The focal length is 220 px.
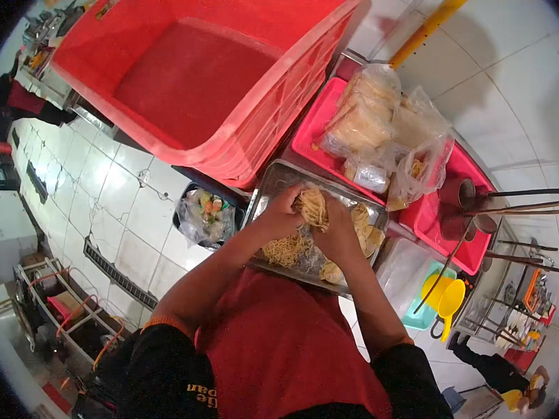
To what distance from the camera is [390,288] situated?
54.5cm

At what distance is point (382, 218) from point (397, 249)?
4.16 inches

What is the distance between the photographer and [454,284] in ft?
1.62

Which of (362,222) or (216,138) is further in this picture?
(362,222)

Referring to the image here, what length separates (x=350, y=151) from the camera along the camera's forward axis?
1.736 ft

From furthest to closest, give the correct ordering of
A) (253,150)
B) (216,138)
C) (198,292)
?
(253,150), (198,292), (216,138)

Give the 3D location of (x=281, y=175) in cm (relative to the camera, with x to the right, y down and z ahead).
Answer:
(0.6, -9.4, 58.5)

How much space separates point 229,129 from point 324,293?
1.630 feet

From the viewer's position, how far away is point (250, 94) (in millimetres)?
190

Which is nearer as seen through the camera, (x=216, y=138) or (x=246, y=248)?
(x=216, y=138)

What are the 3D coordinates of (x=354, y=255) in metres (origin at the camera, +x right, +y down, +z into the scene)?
(0.138, 0.086, 0.375)

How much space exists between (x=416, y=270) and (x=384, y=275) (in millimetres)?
115

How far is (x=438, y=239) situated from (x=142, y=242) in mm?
1796

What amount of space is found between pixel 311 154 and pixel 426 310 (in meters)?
0.74

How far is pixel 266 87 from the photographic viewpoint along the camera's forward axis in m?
0.19

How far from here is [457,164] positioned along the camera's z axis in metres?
0.51

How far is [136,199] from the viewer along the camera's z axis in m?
1.39

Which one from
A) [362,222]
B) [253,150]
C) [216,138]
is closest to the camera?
[216,138]

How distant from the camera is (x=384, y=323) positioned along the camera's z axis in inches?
13.39

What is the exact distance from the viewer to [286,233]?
0.42 metres

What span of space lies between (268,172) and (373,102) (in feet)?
1.03

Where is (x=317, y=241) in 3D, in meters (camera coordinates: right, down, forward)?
(0.073, 0.062, 0.409)
